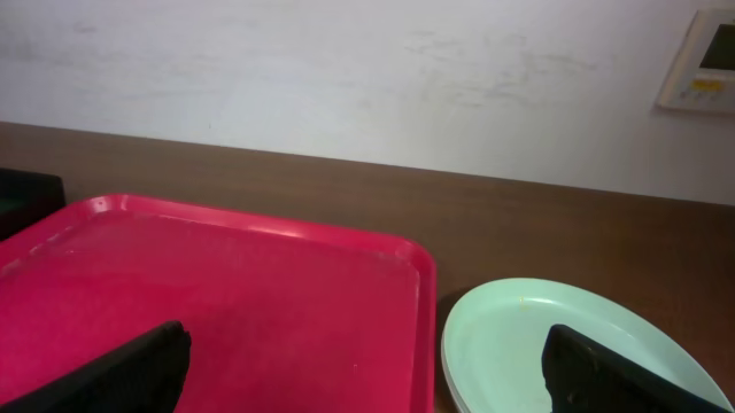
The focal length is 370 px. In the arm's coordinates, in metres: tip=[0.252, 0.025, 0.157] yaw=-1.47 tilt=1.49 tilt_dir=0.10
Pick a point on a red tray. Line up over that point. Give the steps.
Red tray: pixel (300, 298)
Spot straight below the gripper: below the picture
Gap right in the picture: about -0.050 m
Gap up in the picture: about 0.191 m
Picture right, in the arm's axes = (cos(yaw), sin(yaw)) = (cos(-1.47), sin(-1.47)) = (0.101, -0.995)
Picture up, in the arm's axes = (-sin(yaw), cos(yaw)) = (0.995, 0.101)
Move = gap right * picture right + gap up * picture up = -0.050 * (0.101, -0.995) + 0.191 * (0.995, 0.101) = (0.185, 0.069) m
Target = tip + move = (0.252, 0.025) + (0.185, 0.069) = (0.437, 0.094) m
Length of the move = sqrt(0.185^2 + 0.069^2) = 0.197 m
Lined up before the move (within 0.02 m)? 0.197 >= 0.02, so no
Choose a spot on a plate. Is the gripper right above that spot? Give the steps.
Plate: pixel (503, 316)
Spot straight below the gripper: below the picture
Gap right in the picture: about 0.133 m
Gap up in the picture: about 0.175 m
Picture right, in the arm's axes = (cos(yaw), sin(yaw)) = (cos(-1.47), sin(-1.47)) = (0.101, -0.995)
Picture up, in the arm's axes = (-sin(yaw), cos(yaw)) = (0.995, 0.101)
Move = gap right * picture right + gap up * picture up = 0.133 * (0.101, -0.995) + 0.175 * (0.995, 0.101) = (0.188, -0.115) m
Target = tip + move = (0.252, 0.025) + (0.188, -0.115) = (0.440, -0.090) m
Length of the move = sqrt(0.188^2 + (-0.115)^2) = 0.220 m
Lined up (within 0.02 m)? 0.220 >= 0.02, so no
